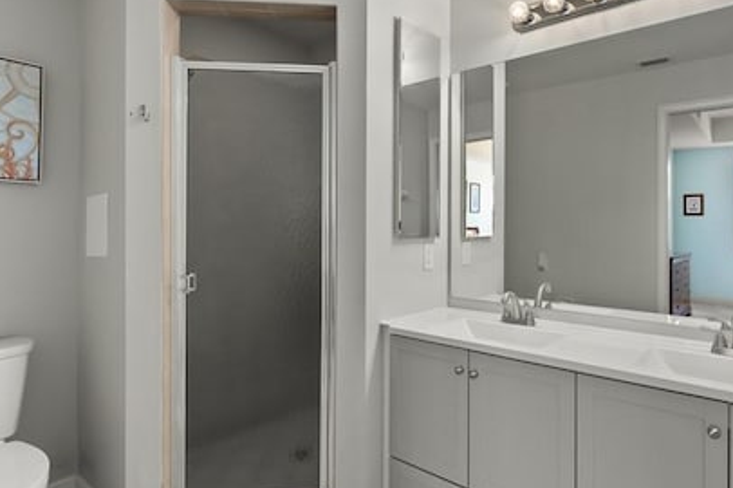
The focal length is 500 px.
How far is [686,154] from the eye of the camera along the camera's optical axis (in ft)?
5.60

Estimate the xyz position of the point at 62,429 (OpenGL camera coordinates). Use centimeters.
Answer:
(-136, -83, -242)

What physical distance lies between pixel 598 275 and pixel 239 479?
66.7 inches

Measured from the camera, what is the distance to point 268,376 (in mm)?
2192

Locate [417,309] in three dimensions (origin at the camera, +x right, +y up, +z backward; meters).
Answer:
(0.24, -0.30, -2.29)

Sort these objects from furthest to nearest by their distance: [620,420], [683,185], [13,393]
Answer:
[13,393], [683,185], [620,420]

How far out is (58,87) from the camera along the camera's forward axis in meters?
2.34

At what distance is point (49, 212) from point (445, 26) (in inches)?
78.9

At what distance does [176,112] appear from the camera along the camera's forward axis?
2067 mm

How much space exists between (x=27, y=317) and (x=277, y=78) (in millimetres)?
1488

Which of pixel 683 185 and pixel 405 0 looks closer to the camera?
pixel 683 185

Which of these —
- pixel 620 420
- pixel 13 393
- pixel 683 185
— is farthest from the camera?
pixel 13 393

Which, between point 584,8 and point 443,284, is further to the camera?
point 443,284

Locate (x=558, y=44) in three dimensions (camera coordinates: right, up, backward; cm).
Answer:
(81, 84, -203)

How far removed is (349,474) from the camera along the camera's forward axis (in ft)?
6.74

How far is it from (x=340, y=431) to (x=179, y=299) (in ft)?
2.75

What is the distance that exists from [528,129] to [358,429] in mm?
1453

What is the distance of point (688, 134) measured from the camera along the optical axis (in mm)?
1706

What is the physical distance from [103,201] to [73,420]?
104cm

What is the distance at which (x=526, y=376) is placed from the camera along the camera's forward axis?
165cm

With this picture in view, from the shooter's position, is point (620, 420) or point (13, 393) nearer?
point (620, 420)

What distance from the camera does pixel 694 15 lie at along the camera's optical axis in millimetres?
1651

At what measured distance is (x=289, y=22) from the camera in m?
2.70
